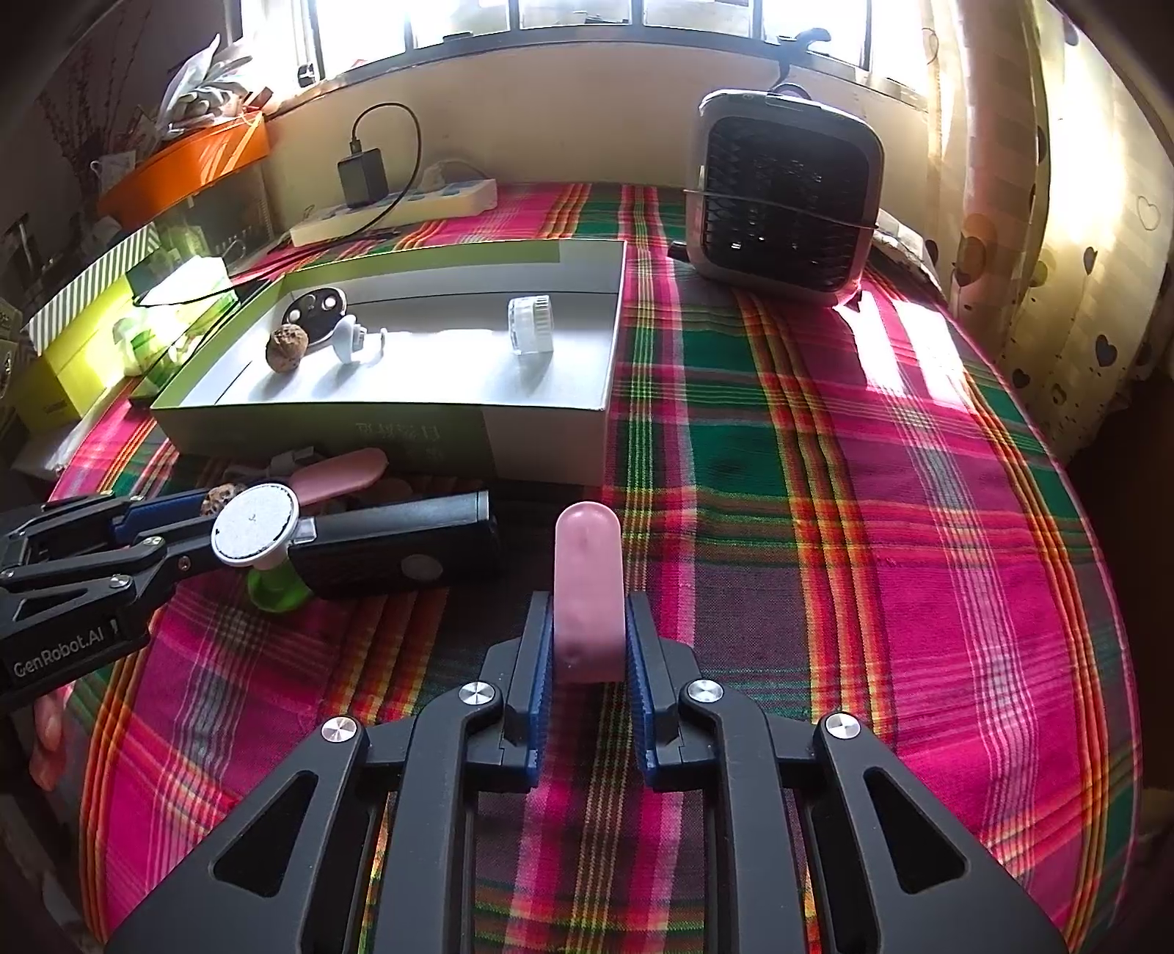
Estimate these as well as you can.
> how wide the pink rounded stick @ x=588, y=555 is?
about 1.8 centimeters
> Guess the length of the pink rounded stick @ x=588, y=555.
about 4.8 centimeters
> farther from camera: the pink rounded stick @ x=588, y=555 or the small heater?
the small heater
